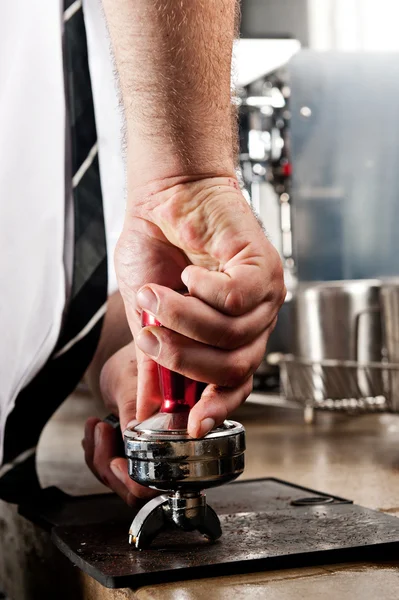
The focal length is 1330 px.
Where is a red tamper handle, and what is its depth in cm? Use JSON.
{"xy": [174, 382], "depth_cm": 75.4}
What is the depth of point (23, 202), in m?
1.062
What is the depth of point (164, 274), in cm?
83.0
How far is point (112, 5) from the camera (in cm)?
81.8
